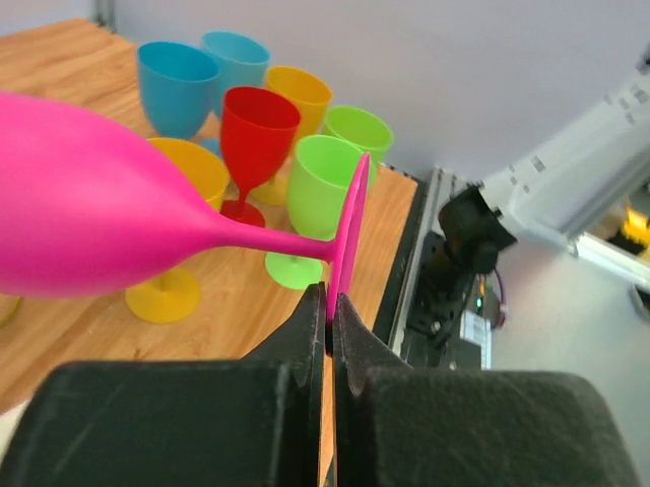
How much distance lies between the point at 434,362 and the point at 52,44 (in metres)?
0.773

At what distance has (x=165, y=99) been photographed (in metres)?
0.413

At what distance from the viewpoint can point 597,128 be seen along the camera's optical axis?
39.1 cm

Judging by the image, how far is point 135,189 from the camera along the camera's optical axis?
0.431ft

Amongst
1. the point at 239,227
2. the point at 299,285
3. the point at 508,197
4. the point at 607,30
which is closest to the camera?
the point at 239,227

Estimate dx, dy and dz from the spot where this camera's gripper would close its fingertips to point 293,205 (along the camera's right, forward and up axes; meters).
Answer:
(-0.038, 0.254, 0.061)

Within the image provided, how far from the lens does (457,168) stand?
784 mm

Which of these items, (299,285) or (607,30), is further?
(607,30)

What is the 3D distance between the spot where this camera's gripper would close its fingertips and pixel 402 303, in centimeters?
38.9

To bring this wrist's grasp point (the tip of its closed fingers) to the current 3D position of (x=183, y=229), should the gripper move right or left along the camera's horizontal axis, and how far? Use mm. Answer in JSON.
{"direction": "left", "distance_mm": 52}

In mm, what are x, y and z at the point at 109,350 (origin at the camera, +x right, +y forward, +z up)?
(-205, 362, -95)

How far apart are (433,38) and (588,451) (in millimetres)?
733

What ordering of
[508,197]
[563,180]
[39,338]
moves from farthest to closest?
1. [508,197]
2. [563,180]
3. [39,338]

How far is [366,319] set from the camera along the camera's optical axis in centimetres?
48.5

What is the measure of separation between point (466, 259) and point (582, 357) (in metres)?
0.267

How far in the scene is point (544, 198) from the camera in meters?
0.419

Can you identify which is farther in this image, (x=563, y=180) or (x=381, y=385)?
(x=563, y=180)

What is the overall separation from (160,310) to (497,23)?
634mm

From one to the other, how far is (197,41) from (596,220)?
0.832 meters

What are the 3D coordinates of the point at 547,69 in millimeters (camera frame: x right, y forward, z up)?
(349, 631, 286)

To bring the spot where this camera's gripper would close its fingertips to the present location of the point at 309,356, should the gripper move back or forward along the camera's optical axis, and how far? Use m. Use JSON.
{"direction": "back", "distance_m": 0.067}

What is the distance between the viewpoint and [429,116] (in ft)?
2.411

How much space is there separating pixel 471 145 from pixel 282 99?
442mm

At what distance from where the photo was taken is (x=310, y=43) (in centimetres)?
71.3

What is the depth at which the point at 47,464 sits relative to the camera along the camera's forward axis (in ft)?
0.095

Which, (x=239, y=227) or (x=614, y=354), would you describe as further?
(x=614, y=354)

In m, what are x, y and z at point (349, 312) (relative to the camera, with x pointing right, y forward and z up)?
(0.005, 0.114, -0.019)
